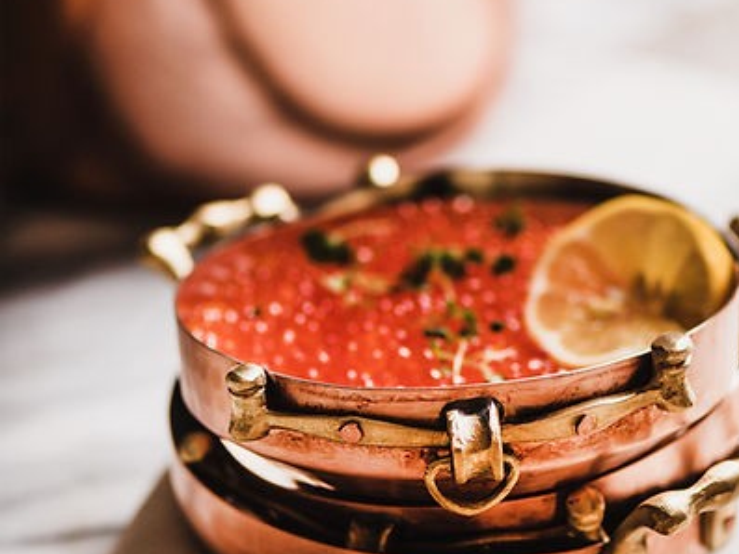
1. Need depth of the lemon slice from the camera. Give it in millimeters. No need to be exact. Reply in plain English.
The image puts the lemon slice at a depth of 559 millimeters.
